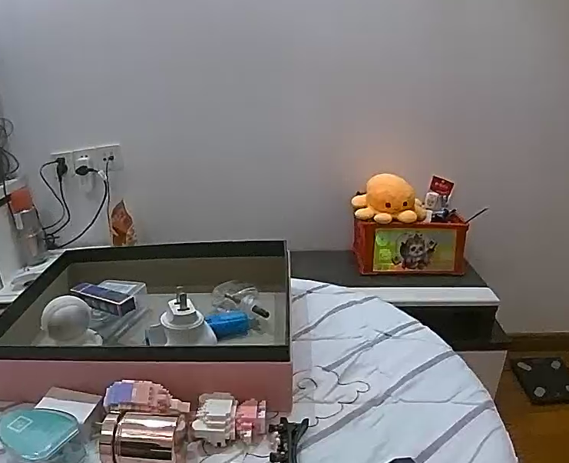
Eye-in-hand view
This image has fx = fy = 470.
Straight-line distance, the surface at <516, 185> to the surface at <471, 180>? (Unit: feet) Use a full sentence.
In the real scene, the surface at <516, 185> and the surface at <471, 180> are separated by 0.6 feet, point to point.

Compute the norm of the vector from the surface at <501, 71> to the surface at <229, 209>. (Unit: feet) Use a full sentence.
The segment joining the surface at <501, 71> and the surface at <229, 209> has a length of 3.4 feet.

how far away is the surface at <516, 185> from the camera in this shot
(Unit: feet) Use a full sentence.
Along the camera's viewing axis, the surface at <516, 185> is 5.0 feet out.

